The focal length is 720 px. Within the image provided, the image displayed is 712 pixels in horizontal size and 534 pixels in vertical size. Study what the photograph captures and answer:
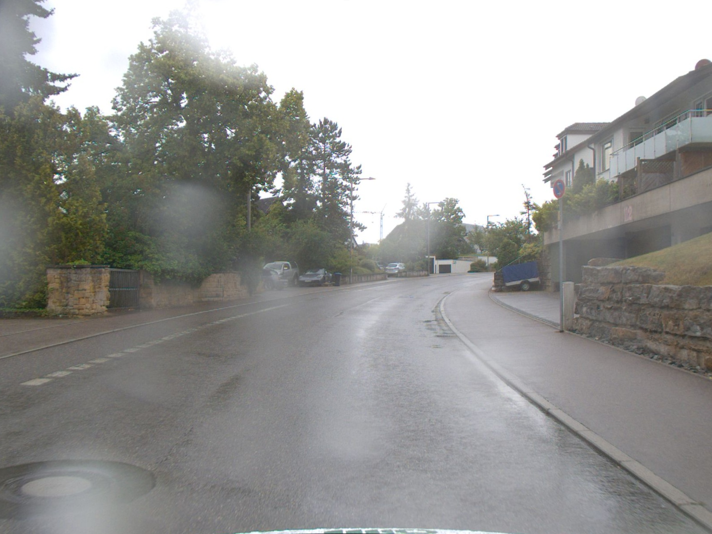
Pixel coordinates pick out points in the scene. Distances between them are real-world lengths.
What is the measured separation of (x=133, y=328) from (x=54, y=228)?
4175 millimetres

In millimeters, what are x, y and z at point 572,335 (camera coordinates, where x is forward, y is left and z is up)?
(14909, -4465, -1354)

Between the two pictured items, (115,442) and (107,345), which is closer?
(115,442)

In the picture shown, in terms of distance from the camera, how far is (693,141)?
26943 mm

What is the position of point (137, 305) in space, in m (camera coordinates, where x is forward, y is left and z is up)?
(22.66, 6.93, -1.16)

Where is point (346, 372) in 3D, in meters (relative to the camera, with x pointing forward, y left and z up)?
(10.48, 0.14, -1.47)

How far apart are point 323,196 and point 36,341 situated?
51.1 metres

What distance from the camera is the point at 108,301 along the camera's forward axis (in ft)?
65.0

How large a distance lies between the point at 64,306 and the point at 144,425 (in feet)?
42.4

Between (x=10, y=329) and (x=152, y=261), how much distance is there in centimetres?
811

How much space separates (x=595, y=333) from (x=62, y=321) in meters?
12.3

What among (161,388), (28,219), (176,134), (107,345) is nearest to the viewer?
(161,388)

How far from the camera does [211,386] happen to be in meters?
9.06

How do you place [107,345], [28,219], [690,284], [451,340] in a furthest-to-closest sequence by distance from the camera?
[28,219], [451,340], [107,345], [690,284]

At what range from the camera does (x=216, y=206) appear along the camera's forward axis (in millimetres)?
28384

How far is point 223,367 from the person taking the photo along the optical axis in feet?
35.6

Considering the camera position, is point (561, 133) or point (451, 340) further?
point (561, 133)

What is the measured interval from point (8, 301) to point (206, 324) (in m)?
5.32

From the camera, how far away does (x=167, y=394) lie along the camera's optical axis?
8457mm

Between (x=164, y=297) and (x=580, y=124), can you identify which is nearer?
(x=164, y=297)

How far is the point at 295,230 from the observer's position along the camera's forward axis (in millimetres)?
58310

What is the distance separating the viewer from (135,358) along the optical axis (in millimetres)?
11681

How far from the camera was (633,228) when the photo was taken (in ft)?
104
